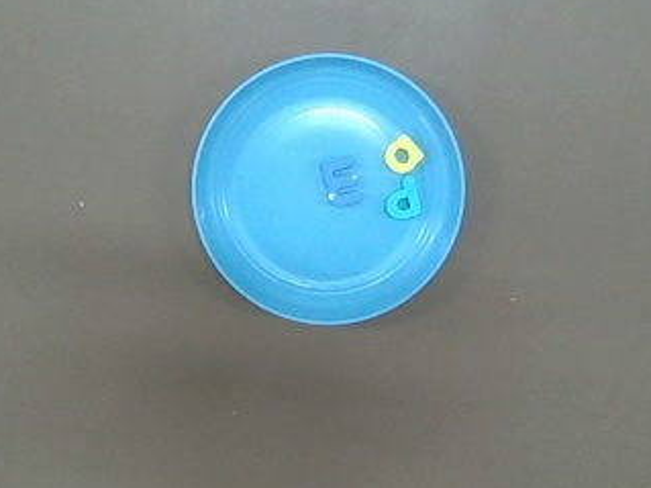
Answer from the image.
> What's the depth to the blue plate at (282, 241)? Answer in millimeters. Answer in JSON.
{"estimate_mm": 600}
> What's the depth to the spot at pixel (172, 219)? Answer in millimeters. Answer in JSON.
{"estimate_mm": 602}
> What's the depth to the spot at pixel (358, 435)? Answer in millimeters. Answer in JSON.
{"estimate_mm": 637}
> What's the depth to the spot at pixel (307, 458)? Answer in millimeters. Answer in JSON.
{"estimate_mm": 640}
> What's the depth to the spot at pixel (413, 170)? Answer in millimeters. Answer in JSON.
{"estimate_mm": 591}
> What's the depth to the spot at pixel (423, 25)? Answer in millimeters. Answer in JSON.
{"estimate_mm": 578}
